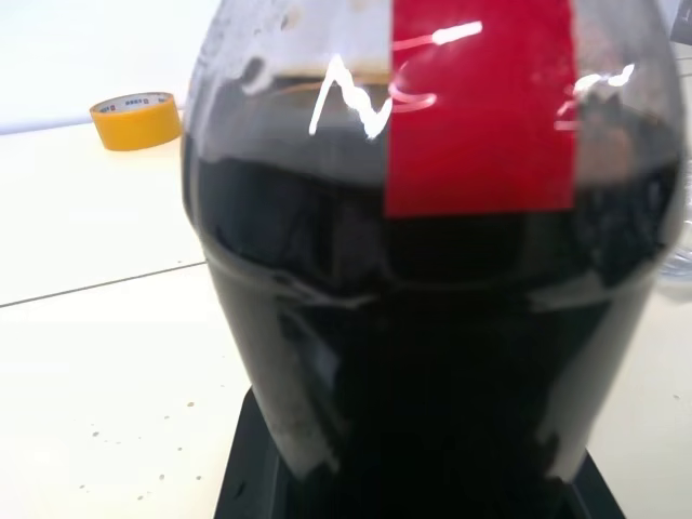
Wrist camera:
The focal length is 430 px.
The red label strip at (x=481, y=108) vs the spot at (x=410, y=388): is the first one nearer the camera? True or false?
false

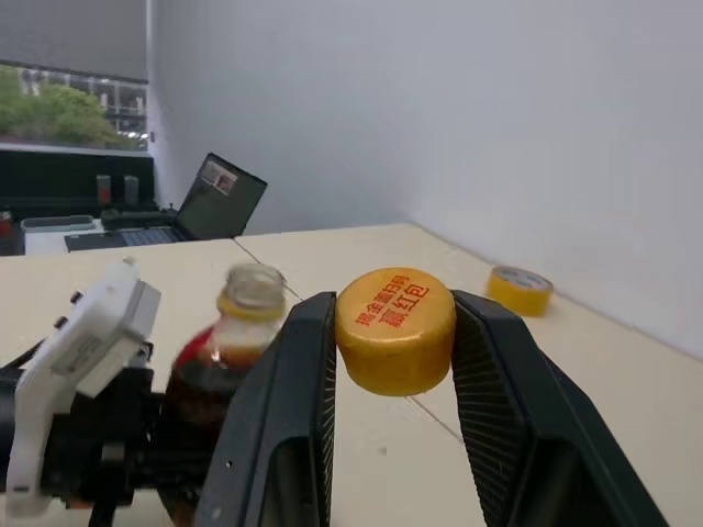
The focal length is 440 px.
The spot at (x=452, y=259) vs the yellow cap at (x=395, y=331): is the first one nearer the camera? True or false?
false

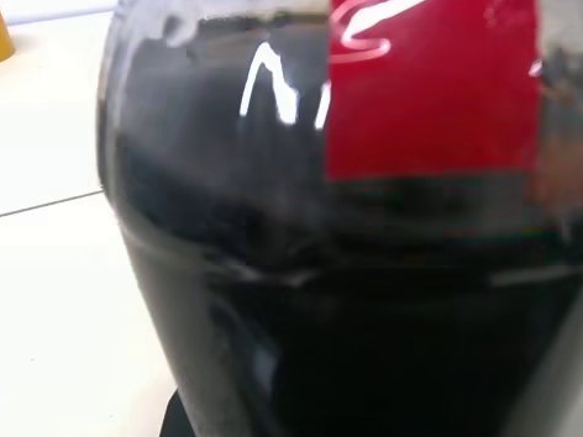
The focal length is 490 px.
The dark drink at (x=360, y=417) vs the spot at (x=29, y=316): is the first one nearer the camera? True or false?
true

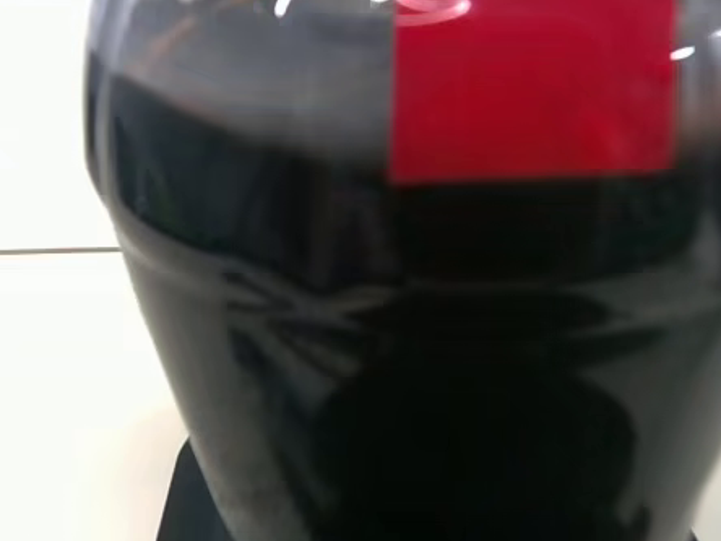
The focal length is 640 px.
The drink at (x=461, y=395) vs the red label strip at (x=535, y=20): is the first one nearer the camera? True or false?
true

